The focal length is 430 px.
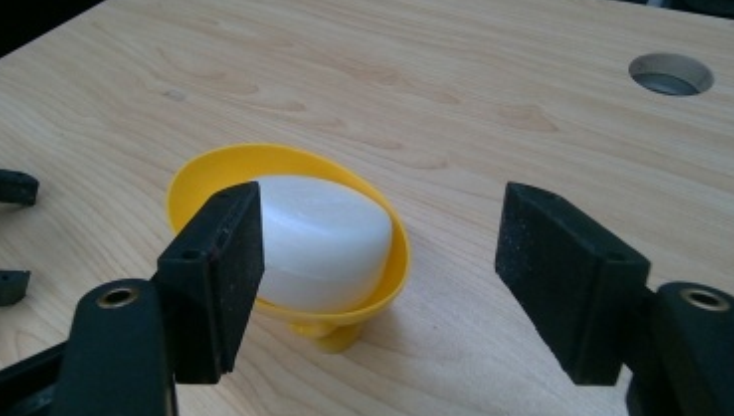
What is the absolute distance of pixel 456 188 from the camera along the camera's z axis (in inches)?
10.22

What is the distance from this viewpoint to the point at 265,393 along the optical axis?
0.647ft

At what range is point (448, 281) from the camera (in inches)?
8.80

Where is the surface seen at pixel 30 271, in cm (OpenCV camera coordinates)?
(-20.5, 3.9, 25.2)

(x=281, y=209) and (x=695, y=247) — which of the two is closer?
(x=281, y=209)

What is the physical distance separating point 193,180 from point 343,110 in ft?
0.441

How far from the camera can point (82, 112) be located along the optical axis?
0.347 metres

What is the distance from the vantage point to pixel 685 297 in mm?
68

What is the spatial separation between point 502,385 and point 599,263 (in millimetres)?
138

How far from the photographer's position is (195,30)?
0.411 m

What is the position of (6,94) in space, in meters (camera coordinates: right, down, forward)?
(-0.332, -0.104, 0.377)

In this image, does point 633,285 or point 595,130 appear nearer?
point 633,285

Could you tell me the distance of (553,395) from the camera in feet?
0.614

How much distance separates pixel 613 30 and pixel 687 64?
0.188 ft

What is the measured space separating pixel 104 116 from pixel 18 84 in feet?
0.423

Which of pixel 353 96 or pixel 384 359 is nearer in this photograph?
pixel 384 359

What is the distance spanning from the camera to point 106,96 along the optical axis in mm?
357

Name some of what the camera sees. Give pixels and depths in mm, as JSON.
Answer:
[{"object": "bowl", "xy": [221, 160], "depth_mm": 220}, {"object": "block", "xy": [323, 229], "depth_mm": 152}]
